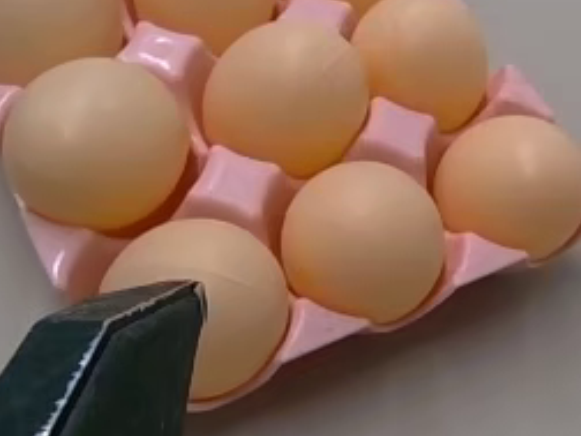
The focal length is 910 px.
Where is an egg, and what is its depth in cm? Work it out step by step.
Pixel: (245, 296)
Opposite edges: (152, 231), (264, 366)
Span in the image = sqrt((264 - 152)**2 + (366 - 231)**2) = 175 px
Actual span ~ 3.8 cm
Depth = focal length * actual span / span in the image = 910 * 3.8 / 175 = 19.8 cm
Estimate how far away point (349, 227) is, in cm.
20.5
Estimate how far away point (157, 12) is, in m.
0.249
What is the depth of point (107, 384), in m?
0.071
